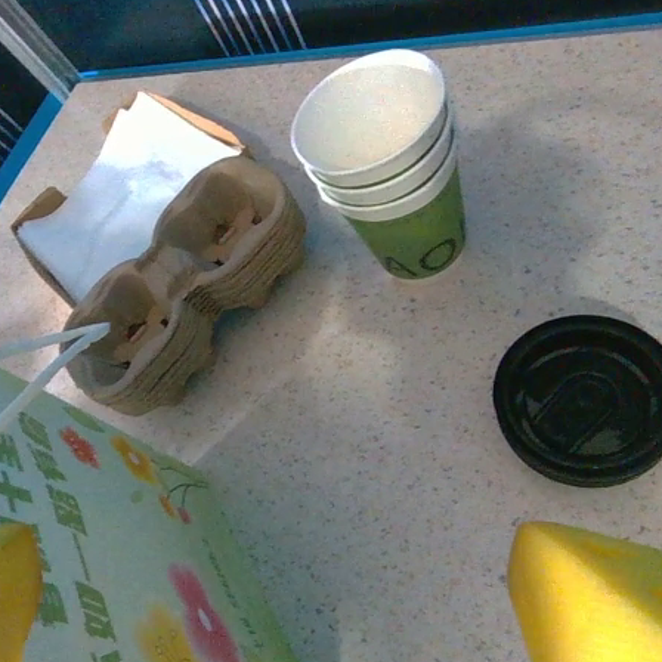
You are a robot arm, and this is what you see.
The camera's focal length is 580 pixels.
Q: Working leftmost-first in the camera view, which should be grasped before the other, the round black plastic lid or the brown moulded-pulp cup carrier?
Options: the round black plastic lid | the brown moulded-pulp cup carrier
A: the brown moulded-pulp cup carrier
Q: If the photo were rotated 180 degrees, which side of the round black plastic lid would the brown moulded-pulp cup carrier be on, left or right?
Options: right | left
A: right
